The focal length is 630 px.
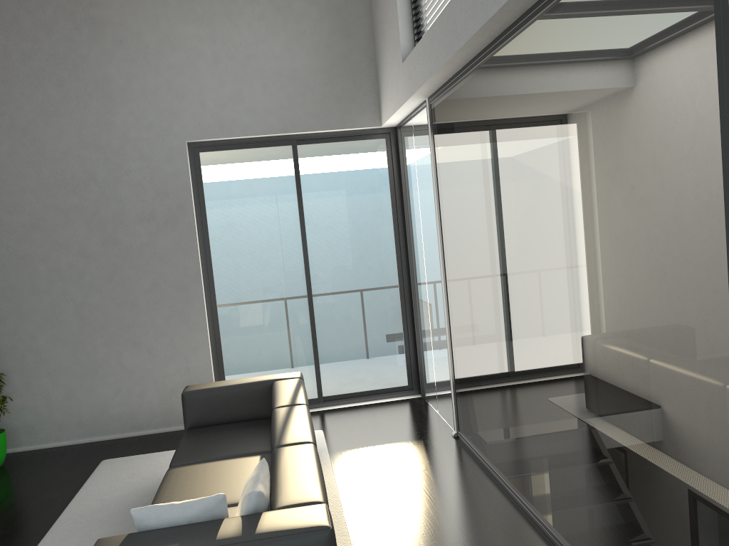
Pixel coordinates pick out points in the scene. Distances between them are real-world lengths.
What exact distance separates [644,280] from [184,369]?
185 inches

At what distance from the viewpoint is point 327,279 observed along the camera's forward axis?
20.5ft

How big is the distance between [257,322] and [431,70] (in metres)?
3.08

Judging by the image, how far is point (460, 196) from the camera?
4341mm

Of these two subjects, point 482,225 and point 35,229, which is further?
point 35,229

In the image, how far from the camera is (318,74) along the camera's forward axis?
599cm

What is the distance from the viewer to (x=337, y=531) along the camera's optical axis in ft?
12.1

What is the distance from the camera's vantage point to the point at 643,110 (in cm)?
216

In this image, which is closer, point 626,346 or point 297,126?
point 626,346

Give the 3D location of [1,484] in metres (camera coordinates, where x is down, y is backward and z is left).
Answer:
(1.68, -5.00, 2.87)

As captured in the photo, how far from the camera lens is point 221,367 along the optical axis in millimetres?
6131

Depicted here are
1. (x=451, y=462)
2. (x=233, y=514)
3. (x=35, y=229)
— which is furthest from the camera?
(x=35, y=229)

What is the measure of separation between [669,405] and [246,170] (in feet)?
15.3

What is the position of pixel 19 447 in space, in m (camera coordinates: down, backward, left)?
(1.61, -5.82, 3.18)

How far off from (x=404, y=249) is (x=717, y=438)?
4.48 meters

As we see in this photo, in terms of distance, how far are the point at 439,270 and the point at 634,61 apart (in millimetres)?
3066

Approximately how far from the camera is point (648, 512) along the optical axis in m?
2.40

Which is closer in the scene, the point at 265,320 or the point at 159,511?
the point at 159,511

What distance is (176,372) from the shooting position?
5980 millimetres

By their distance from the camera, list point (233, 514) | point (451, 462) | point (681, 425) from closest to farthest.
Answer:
1. point (681, 425)
2. point (233, 514)
3. point (451, 462)

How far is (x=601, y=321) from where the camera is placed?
2.59 meters

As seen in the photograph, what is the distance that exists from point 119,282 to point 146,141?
1.33m

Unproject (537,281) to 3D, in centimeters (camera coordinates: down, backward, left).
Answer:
(4, -319, -88)
